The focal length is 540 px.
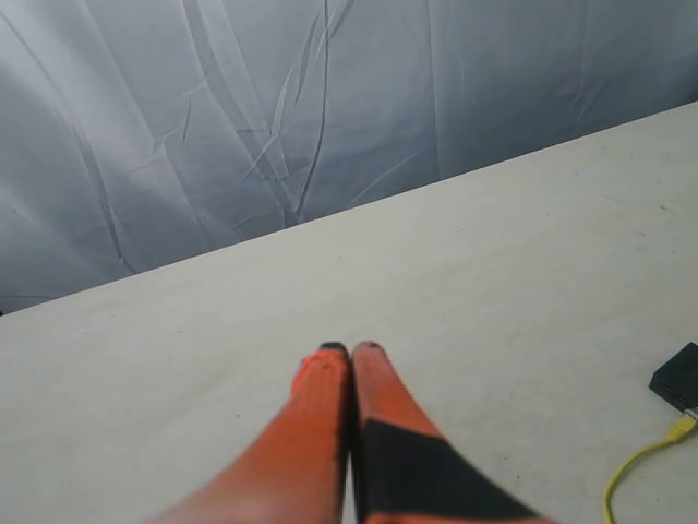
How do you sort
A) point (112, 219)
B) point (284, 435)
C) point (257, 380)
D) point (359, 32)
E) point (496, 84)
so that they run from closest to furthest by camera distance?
point (284, 435) < point (257, 380) < point (359, 32) < point (112, 219) < point (496, 84)

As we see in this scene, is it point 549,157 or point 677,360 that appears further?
point 549,157

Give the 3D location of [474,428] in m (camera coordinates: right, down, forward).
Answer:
(0.112, 0.167, 0.474)

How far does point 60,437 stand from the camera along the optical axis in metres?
0.532

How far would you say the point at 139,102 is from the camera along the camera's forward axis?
2.318 feet

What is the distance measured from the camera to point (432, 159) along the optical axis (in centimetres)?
90.0

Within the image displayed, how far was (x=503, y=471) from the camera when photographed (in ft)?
1.451

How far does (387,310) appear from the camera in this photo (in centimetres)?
59.4

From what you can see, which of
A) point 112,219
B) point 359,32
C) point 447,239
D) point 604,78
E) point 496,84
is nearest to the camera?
point 447,239

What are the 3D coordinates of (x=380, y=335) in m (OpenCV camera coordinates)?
(0.035, 0.103, 0.568)

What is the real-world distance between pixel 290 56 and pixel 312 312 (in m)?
0.354

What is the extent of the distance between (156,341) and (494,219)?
1.425ft

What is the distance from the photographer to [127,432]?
52.5 centimetres

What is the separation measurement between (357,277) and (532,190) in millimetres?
274

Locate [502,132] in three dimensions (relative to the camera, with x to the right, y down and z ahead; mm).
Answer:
(261, -177, 909)

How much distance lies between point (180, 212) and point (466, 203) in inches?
16.76

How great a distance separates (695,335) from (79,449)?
23.49 inches

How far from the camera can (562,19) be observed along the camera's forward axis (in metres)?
0.815

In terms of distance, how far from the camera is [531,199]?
0.709 m

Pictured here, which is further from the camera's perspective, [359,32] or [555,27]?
[555,27]

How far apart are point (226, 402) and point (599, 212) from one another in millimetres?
492

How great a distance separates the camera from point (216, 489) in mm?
64

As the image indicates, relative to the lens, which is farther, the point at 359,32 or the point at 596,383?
the point at 359,32
